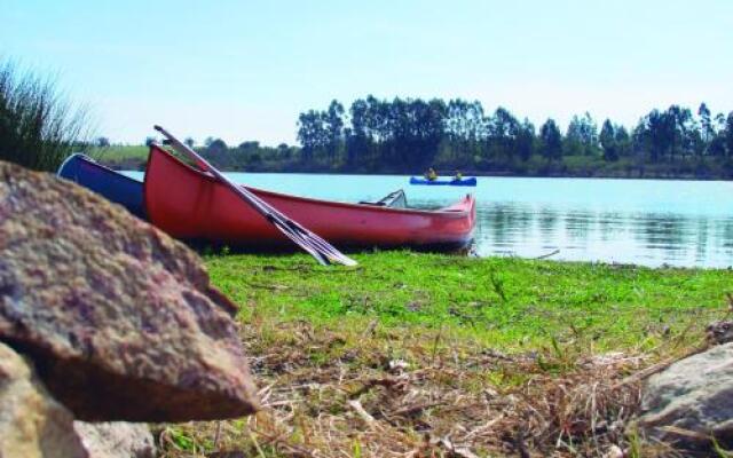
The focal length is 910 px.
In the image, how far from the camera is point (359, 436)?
10.9 feet

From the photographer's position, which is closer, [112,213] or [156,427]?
[112,213]

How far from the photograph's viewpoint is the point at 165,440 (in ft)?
10.4

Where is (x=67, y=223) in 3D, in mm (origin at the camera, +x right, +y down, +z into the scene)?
(-748, -13, 2283)

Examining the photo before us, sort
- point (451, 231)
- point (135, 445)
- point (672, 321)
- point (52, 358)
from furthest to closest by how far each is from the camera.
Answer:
1. point (451, 231)
2. point (672, 321)
3. point (135, 445)
4. point (52, 358)

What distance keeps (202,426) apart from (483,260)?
419 inches

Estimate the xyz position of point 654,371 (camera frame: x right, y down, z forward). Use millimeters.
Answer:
(1142, 565, 3621)

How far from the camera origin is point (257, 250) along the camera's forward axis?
14.6 m

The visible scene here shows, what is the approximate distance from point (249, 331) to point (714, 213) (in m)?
37.8

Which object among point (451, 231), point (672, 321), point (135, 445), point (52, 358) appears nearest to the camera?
point (52, 358)

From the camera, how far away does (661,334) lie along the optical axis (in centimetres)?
610

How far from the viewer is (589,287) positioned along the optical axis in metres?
10.6

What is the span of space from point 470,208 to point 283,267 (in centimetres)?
973

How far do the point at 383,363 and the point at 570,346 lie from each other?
3.60 feet

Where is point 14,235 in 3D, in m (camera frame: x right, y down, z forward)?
(-0.84, 0.01, 2.17)

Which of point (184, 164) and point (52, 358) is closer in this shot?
point (52, 358)

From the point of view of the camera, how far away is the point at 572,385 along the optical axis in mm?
3750

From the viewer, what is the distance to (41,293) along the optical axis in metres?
2.11

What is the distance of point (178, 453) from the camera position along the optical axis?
3.10 m

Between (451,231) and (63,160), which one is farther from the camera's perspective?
(451,231)

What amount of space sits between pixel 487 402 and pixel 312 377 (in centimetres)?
87

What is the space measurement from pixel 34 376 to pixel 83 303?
0.64 ft

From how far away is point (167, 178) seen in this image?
46.8 ft
